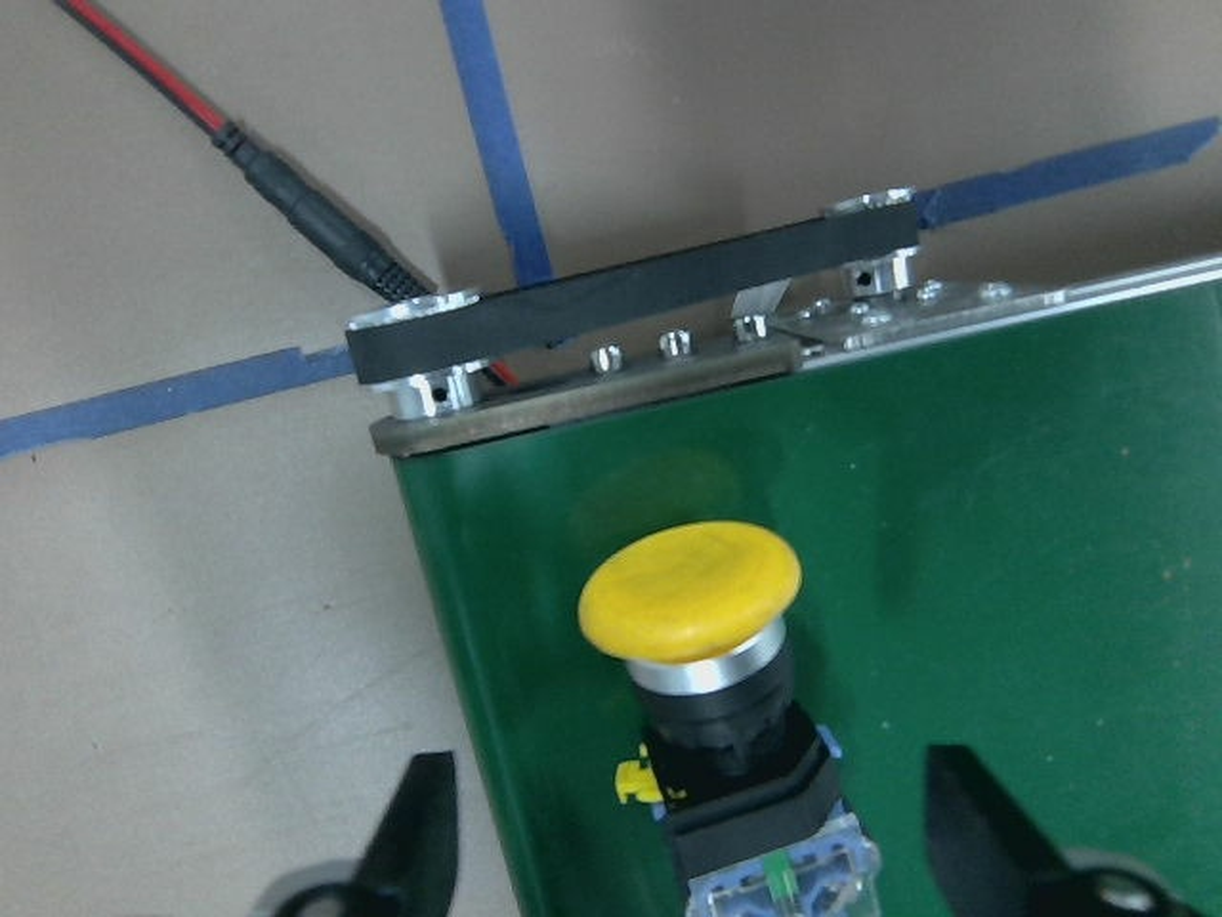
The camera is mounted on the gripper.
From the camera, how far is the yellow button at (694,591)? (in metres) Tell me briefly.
Estimated at 0.157 meters.

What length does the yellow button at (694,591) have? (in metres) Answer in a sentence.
I make the yellow button at (694,591) about 0.041 meters.

